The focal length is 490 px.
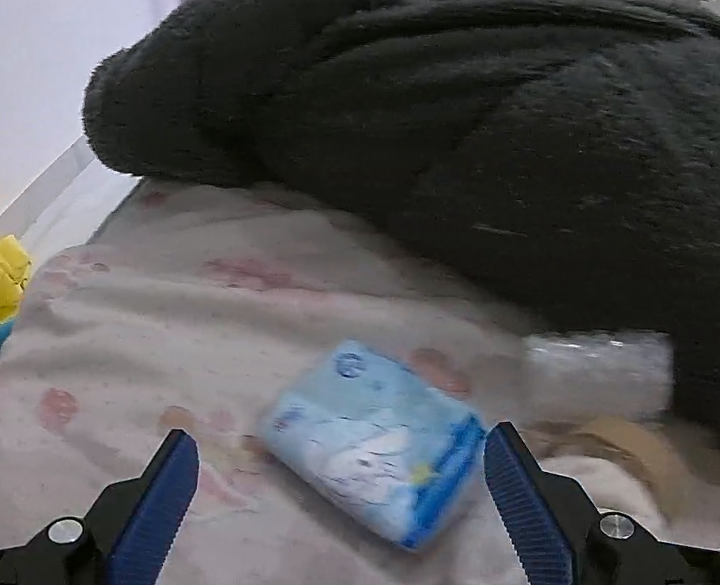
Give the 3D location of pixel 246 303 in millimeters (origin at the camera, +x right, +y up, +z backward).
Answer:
(-54, -5, -228)

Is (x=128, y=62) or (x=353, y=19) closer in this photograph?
(x=353, y=19)

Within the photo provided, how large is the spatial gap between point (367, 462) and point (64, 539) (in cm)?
11.2

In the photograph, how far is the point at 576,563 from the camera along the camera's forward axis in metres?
0.065

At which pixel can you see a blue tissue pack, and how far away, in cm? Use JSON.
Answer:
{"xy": [378, 441], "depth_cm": 16.6}

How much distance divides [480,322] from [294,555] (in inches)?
5.15

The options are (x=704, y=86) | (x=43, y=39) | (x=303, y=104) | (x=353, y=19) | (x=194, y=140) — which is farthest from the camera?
(x=43, y=39)

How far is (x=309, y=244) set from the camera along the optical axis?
0.904 ft

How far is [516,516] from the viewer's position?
90mm

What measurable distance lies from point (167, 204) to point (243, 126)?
0.079m

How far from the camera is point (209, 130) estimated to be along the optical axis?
0.943ft

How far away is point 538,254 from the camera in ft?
0.641

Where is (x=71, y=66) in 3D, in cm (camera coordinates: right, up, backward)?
(-92.2, 73.8, -124.7)

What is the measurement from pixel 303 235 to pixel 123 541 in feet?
0.738

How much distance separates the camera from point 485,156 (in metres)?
0.206

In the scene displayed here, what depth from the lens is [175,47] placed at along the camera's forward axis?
0.812 feet

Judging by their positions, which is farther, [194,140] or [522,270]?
[194,140]

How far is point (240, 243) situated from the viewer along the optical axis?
0.901ft
